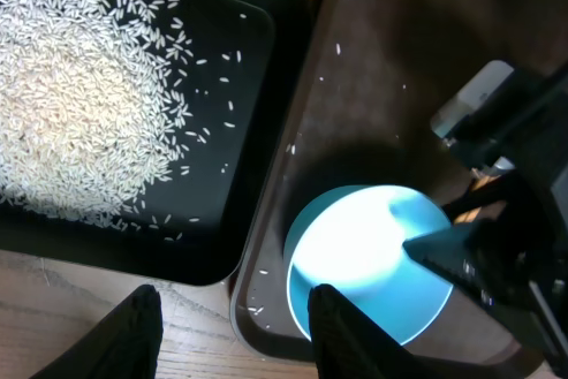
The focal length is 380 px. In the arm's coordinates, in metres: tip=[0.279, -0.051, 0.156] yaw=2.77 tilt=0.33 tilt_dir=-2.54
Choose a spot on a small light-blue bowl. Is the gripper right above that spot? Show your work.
Small light-blue bowl: at (402, 296)
Going straight down, the gripper lands at: (184, 177)
Error right in the image ≈ 0.160 m
Error up in the image ≈ -0.090 m
Image right, in the arm's axes = (cos(yaw), sin(yaw)) = (cos(2.77), sin(2.77)) = (-0.932, 0.363)
Image up, in the arm's axes = (-sin(yaw), cos(yaw)) = (-0.363, -0.932)
Move = error right × image right + error up × image up = 0.160 × (-0.932, 0.363) + (-0.090) × (-0.363, -0.932) = (-0.116, 0.142) m
New position = tip + move = (0.279, -0.051) + (-0.116, 0.142) = (0.163, 0.091) m
Length of the move = √((-0.116)² + 0.142²) = 0.183 m
Lined up (within 0.02 m)? 0.183 ≥ 0.02, so no
